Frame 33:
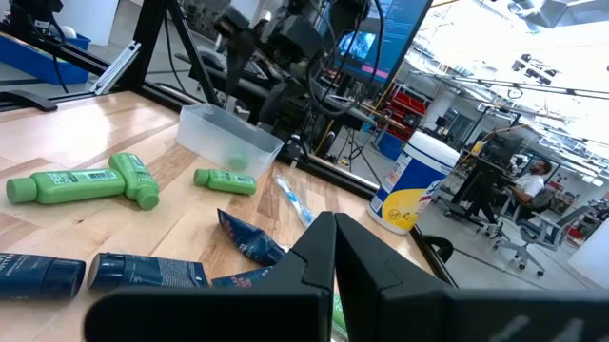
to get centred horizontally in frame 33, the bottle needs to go right.
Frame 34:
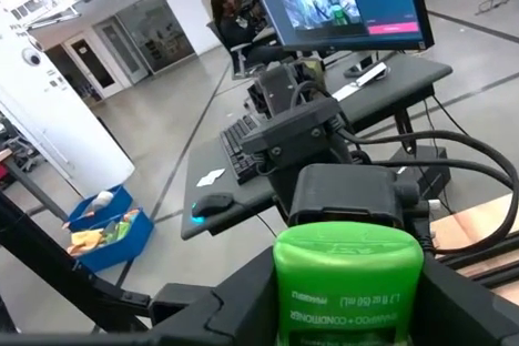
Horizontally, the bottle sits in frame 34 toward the right.
